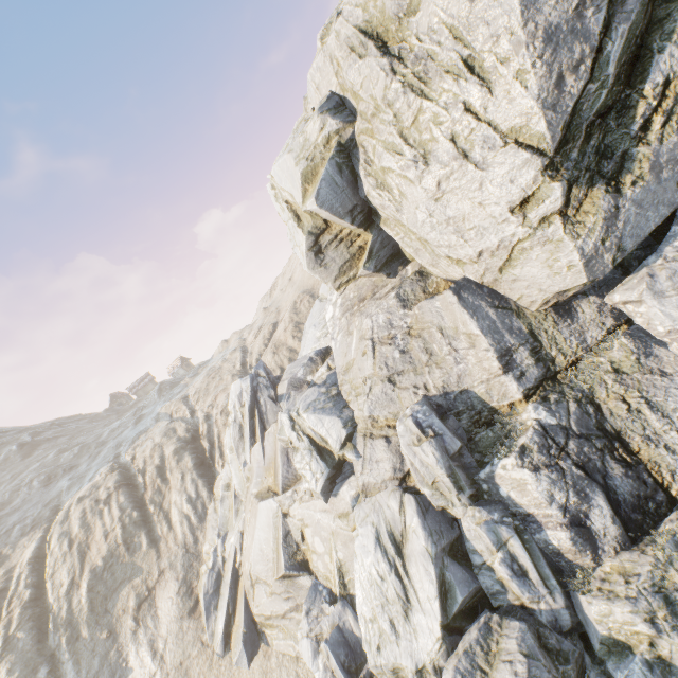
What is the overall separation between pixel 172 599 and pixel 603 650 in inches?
1014

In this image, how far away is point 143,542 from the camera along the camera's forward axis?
94.5 ft

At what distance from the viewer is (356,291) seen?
66.0ft

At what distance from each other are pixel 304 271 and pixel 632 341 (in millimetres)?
45082

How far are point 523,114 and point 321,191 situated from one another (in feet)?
28.6

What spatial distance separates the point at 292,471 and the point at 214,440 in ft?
58.7

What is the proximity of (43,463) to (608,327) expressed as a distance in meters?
80.2

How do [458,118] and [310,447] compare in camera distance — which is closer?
[458,118]

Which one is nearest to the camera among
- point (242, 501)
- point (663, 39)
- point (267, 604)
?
point (663, 39)

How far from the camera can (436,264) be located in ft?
50.5

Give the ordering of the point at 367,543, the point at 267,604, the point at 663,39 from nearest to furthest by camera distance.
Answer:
the point at 663,39
the point at 367,543
the point at 267,604

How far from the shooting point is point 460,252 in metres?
13.7

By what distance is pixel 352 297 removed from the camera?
20.3 m

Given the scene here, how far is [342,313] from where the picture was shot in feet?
68.2

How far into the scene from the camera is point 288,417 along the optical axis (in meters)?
19.5

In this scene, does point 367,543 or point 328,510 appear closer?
point 367,543

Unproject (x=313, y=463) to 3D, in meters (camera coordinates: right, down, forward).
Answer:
(-1.36, 6.55, 17.83)

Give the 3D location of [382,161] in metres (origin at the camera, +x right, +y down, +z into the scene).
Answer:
(1.83, -7.41, 14.15)

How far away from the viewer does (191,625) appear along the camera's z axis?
2166 cm

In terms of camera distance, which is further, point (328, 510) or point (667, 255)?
point (328, 510)

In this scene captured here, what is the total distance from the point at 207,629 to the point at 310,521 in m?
10.8

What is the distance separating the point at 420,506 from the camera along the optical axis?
1361cm

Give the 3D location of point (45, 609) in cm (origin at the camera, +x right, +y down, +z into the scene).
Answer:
(-2417, 2226, 2788)
